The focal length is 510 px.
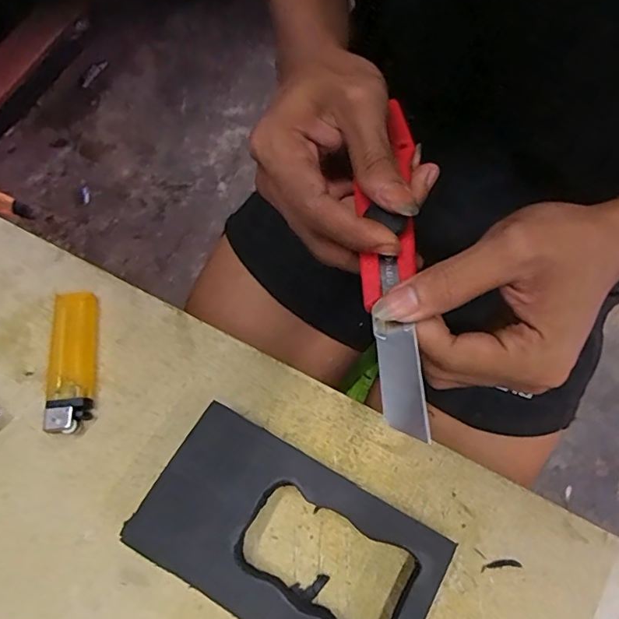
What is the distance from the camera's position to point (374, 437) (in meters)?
0.276

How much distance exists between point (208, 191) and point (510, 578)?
107.3cm

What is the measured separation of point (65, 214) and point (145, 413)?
42.23 inches

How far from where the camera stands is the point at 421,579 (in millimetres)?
231

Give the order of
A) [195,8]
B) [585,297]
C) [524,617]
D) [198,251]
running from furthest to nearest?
[195,8]
[198,251]
[524,617]
[585,297]

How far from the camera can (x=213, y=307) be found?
0.428 m

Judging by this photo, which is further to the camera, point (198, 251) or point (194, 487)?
point (198, 251)

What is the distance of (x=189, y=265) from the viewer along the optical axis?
3.654 ft

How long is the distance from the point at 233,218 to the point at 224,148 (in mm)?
822

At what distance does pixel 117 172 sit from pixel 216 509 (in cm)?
114.3

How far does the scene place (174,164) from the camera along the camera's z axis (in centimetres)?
122.5

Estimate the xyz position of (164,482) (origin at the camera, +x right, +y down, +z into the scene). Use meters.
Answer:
(-0.071, 0.086, 0.252)

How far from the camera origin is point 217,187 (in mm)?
1186

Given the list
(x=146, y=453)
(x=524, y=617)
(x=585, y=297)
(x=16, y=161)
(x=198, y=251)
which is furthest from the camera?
(x=16, y=161)

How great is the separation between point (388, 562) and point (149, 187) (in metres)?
1.110

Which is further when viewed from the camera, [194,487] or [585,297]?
[194,487]

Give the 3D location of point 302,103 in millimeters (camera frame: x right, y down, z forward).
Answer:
(-3, -97, 248)

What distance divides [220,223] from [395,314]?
969 mm

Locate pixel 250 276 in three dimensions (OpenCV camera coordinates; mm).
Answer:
(-47, -26, 418)

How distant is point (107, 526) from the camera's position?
26.9 centimetres

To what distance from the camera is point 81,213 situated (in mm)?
1207

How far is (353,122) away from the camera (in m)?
0.248

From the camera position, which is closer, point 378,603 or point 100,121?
point 378,603
